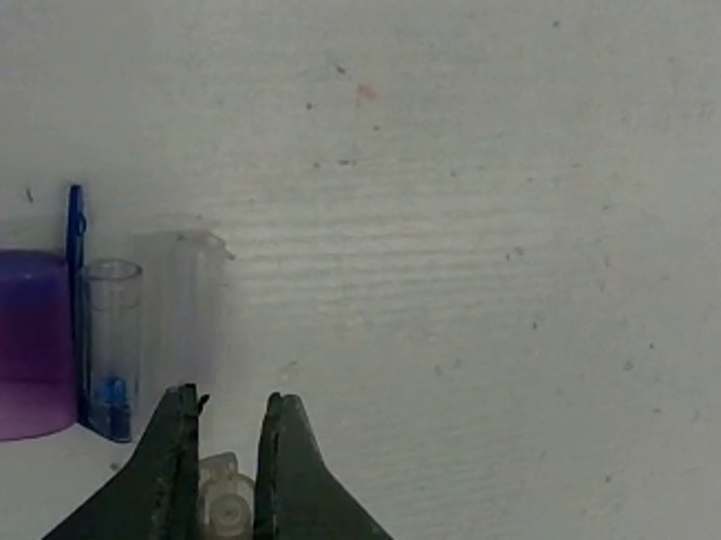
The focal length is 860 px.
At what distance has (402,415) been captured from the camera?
190 millimetres

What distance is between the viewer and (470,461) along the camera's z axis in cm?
20.0

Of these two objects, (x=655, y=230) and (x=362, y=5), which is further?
(x=655, y=230)

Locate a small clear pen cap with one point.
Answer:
[223, 501]

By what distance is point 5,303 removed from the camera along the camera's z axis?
0.142 metres

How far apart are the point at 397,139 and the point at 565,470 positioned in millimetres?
95

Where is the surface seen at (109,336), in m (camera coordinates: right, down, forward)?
(-0.048, 0.013, 0.161)

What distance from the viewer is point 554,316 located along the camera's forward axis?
0.635 ft

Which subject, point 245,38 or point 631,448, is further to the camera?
point 631,448

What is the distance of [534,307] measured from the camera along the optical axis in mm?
191

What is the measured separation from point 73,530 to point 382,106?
103 millimetres

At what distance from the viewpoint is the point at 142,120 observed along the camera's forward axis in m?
0.151

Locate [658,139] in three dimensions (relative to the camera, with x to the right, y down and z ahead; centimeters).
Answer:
(6.3, -2.8, 18.7)

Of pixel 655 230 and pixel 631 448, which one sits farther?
pixel 631 448

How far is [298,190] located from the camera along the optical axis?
0.165 metres

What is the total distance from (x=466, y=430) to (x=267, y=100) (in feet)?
0.290

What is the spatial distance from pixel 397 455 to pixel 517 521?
40mm

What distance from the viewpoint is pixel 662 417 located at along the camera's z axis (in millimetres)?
215
